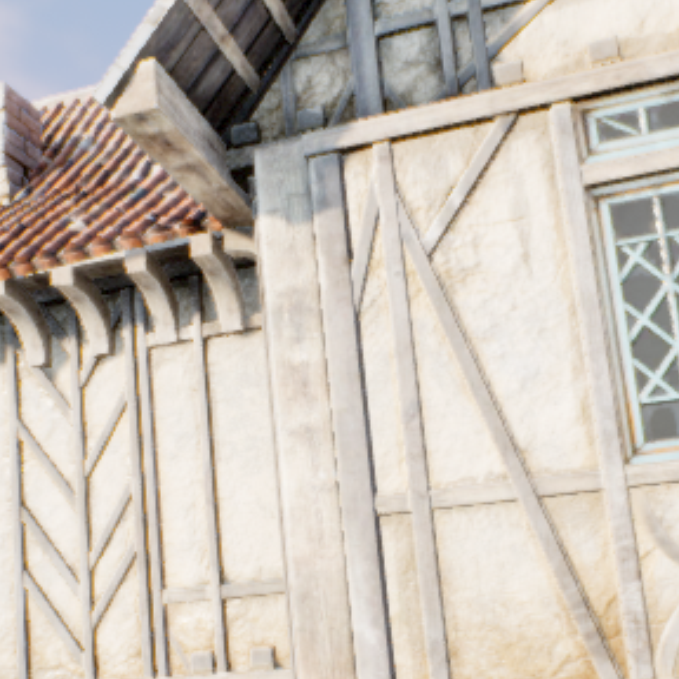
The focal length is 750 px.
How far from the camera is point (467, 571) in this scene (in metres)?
3.40

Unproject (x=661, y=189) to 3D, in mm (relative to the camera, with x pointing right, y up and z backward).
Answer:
(1523, 680, -3623)

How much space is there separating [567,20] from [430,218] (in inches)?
52.2

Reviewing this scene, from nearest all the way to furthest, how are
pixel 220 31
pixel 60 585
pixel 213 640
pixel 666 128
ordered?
pixel 666 128
pixel 220 31
pixel 213 640
pixel 60 585

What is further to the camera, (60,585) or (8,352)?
(8,352)

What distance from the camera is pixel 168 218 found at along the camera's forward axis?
5138mm

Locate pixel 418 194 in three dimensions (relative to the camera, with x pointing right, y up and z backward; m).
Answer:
(0.41, 0.70, -3.96)

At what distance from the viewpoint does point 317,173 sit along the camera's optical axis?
4.10 metres

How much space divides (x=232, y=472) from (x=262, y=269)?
1.50 m

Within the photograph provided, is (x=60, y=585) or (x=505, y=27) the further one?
(x=60, y=585)

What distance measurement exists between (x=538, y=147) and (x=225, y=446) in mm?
2758

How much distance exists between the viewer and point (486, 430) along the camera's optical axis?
11.6 feet

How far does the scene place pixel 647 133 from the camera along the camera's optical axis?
12.2ft

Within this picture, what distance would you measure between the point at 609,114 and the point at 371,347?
1.60 metres

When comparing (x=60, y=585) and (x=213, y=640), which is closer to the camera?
(x=213, y=640)

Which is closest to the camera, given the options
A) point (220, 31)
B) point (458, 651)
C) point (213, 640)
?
point (458, 651)

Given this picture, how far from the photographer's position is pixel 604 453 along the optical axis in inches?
131

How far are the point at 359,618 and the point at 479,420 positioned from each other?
111 centimetres

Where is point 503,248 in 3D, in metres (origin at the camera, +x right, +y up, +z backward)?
(0.81, 0.42, -3.76)

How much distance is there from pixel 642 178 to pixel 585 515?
63.6 inches

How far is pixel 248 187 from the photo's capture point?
14.9ft

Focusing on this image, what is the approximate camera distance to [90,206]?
6.22 metres

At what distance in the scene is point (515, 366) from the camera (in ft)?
11.8
